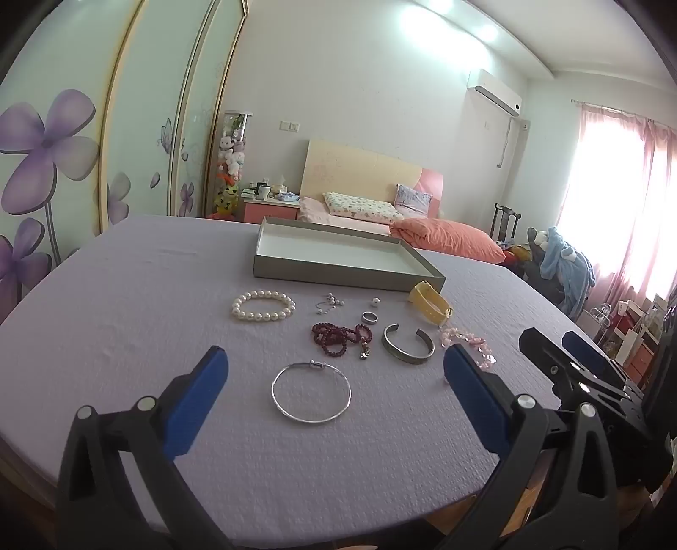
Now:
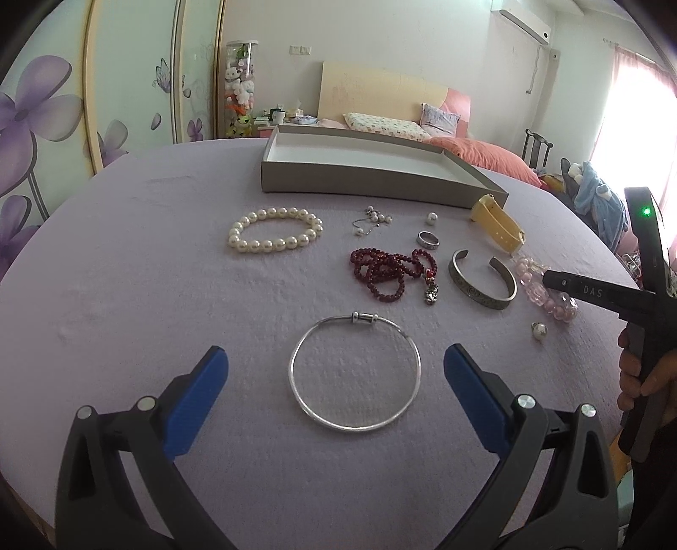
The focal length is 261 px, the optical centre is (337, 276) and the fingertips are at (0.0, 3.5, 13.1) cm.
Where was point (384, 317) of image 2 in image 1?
[331, 365]
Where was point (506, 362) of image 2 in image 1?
[417, 397]
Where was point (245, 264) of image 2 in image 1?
[243, 327]
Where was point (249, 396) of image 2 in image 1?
[247, 401]
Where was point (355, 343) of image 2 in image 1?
[310, 378]
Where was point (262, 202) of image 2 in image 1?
[253, 284]
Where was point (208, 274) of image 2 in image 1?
[218, 331]
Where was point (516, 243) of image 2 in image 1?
[442, 317]
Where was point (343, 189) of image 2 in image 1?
[312, 279]
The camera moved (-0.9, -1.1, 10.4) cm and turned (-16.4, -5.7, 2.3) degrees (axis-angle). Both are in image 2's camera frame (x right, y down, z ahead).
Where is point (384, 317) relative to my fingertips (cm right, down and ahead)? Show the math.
In image 1: (331, 365)
Lens distortion: too large to triangulate
Estimated depth ≈ 16.1 cm
Right of the camera = (x − centre x) × depth / focal length = (384 − 337) × 16.1 / 261 = 2.9 cm
Down from the camera = (y − centre y) × depth / focal length = (317 − 276) × 16.1 / 261 = 2.5 cm
From the fingertips = (right, down, depth) − fingertips = (2.9, 2.5, 16.1) − (0.0, 3.5, 13.1) = (2.9, -1.0, 3.0) cm
Between the fingers? no
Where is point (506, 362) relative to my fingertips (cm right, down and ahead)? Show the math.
In image 1: (417, 397)
Lens distortion: too large to triangulate
Estimated depth ≈ 14.3 cm
Right of the camera ≈ 11.6 cm
Down from the camera ≈ 5.9 cm
From the fingertips = (right, down, depth) − fingertips = (11.6, 5.9, 14.3) − (0.0, 3.5, 13.1) = (11.6, 2.4, 1.2) cm
Between the fingers? no
